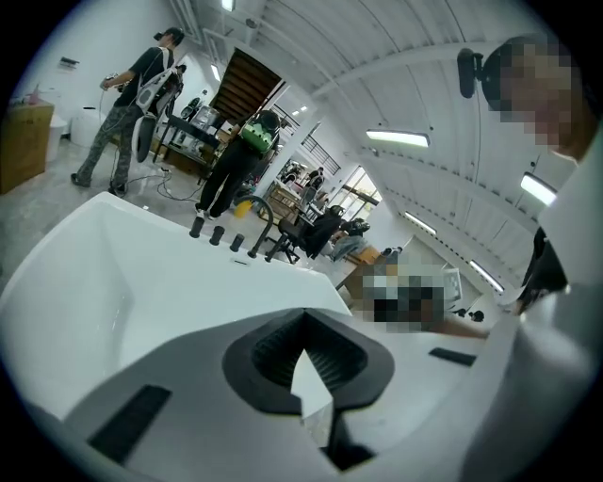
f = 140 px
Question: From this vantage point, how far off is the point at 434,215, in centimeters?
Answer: The camera is 298.4 cm from the point at 434,215.

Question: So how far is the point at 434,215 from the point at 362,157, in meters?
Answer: They're about 2.503 m apart.

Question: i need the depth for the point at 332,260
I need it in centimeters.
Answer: Depth: 342.5 cm.

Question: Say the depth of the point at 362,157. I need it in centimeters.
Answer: Around 332.2 cm.

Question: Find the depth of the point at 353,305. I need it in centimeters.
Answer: 209.9 cm.

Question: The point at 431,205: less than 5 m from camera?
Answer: Yes.

